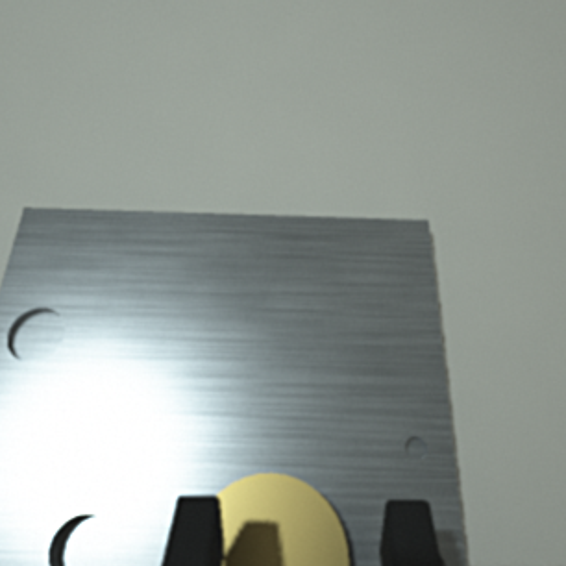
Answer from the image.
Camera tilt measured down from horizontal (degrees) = 67
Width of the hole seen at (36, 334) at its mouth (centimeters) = 2
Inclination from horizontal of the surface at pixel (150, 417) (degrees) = 0
